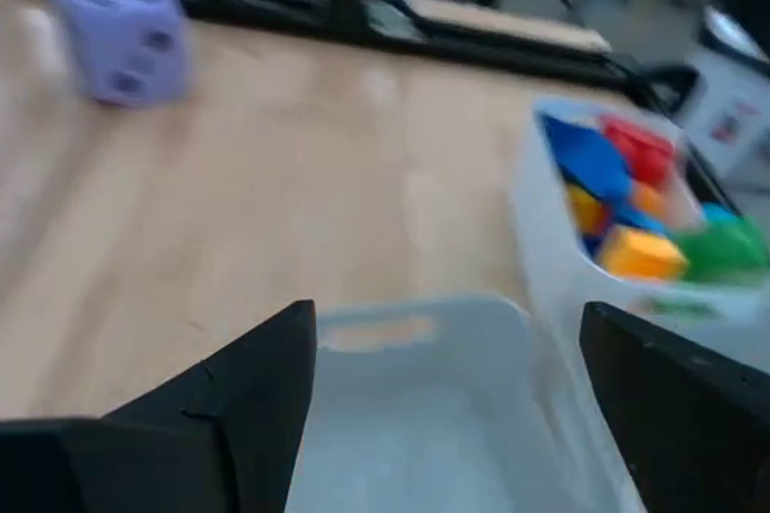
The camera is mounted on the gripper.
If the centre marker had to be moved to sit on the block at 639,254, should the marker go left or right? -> right
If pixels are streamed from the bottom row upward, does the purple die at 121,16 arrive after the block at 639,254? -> yes
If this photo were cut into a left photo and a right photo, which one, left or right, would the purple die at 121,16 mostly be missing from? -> right
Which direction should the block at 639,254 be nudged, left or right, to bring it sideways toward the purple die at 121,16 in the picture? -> left
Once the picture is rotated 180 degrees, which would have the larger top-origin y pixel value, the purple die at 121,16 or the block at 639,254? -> the purple die
